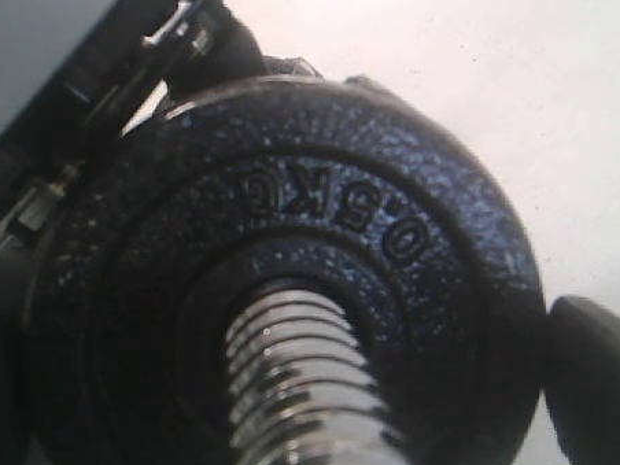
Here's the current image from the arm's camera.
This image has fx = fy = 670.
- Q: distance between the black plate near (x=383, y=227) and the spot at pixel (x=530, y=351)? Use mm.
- 31 mm
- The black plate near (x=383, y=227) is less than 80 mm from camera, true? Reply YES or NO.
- NO
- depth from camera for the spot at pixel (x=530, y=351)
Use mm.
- 108 mm
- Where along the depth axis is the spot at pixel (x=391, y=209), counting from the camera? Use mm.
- 99 mm
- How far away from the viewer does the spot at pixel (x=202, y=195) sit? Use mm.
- 94 mm
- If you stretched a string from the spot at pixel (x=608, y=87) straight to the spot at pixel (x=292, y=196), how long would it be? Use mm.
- 243 mm
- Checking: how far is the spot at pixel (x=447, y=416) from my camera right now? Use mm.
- 109 mm
